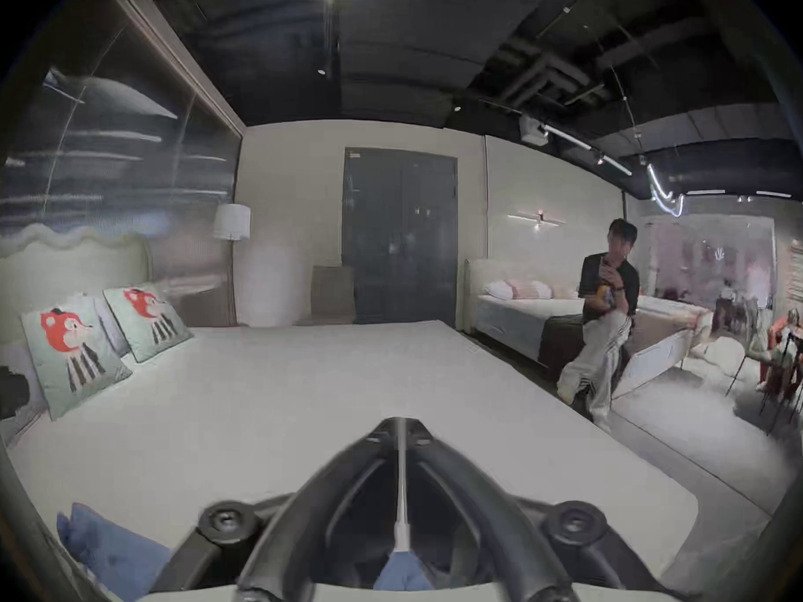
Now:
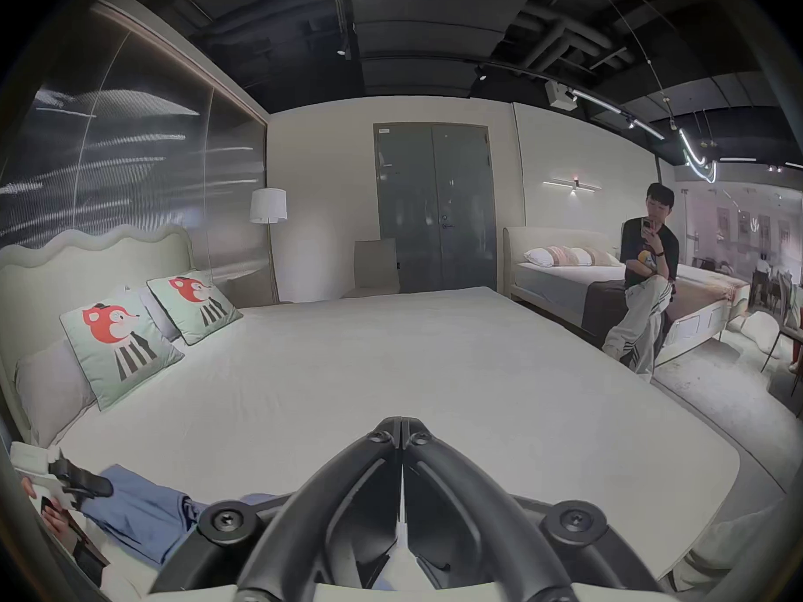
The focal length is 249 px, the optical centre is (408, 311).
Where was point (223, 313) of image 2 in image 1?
[174, 331]
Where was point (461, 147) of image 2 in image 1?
[429, 177]
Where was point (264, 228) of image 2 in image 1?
[226, 244]
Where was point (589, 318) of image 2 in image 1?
[545, 352]
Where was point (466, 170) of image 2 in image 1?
[432, 201]
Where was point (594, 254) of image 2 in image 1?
[554, 288]
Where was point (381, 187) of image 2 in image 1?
[347, 212]
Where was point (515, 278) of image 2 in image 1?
[473, 311]
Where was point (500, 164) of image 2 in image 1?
[466, 196]
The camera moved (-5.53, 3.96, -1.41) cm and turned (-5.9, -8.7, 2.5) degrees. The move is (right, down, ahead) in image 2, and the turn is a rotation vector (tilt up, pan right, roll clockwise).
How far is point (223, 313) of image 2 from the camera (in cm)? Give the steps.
Match in image 1: (174, 331)
Lens distortion: too large to triangulate
Depth ≈ 104.2 cm
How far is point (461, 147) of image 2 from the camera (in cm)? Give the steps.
Match in image 1: (429, 177)
Lens distortion: too large to triangulate
Depth ≈ 259.8 cm
